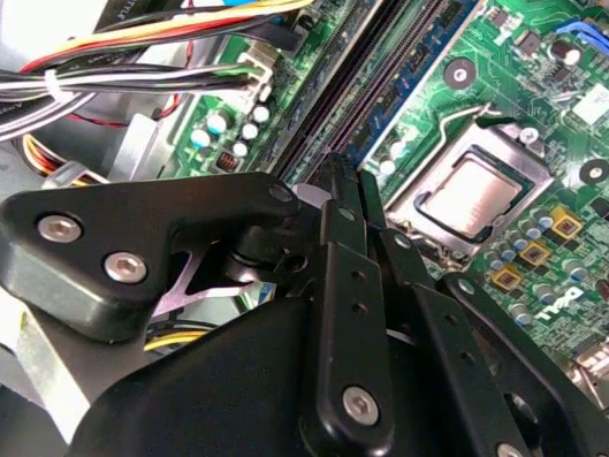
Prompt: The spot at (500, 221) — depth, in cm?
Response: 19.9

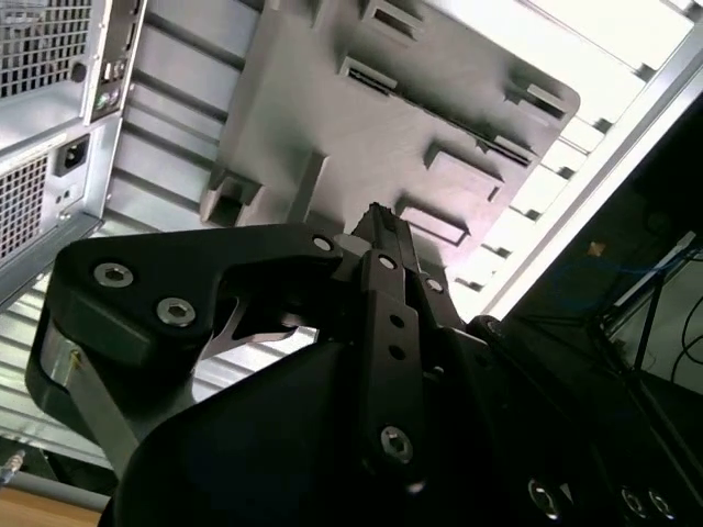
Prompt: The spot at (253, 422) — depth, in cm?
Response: 6.7

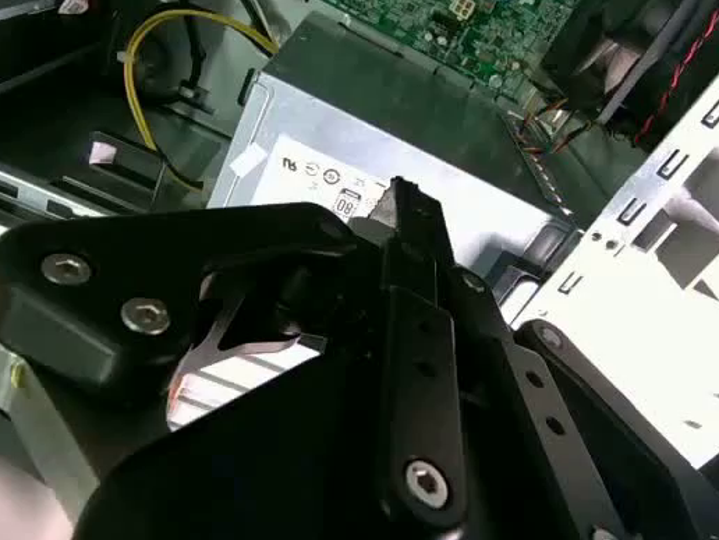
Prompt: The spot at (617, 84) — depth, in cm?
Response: 19.5

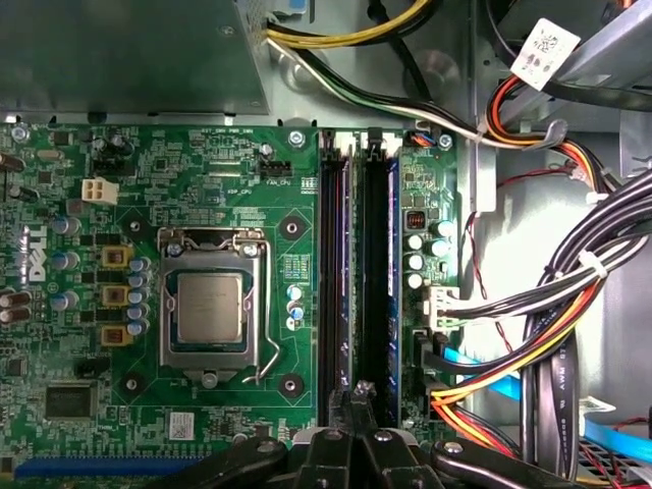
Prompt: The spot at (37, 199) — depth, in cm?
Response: 19.1

